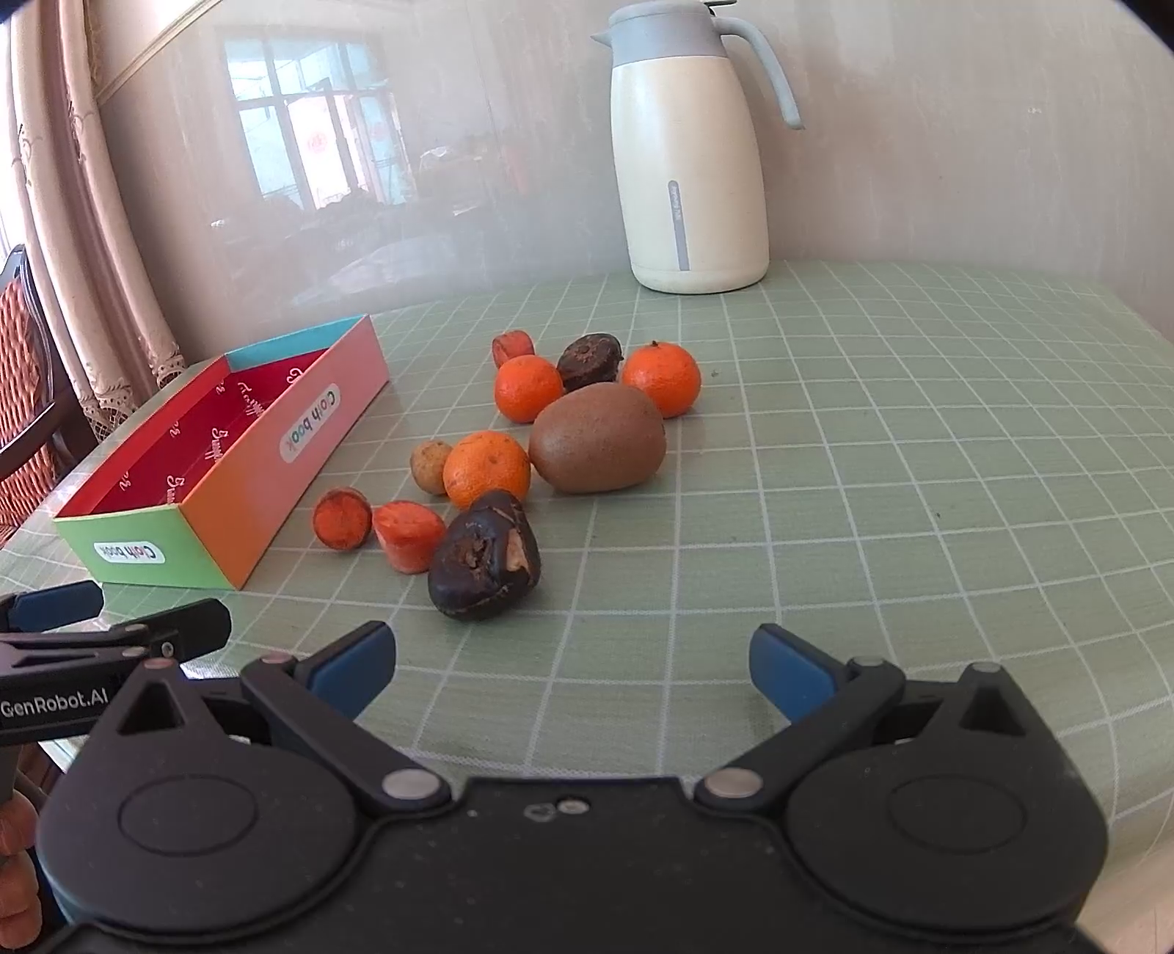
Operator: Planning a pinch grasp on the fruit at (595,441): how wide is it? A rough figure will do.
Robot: about 59 millimeters
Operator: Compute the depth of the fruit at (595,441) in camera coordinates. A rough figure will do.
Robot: about 221 millimeters
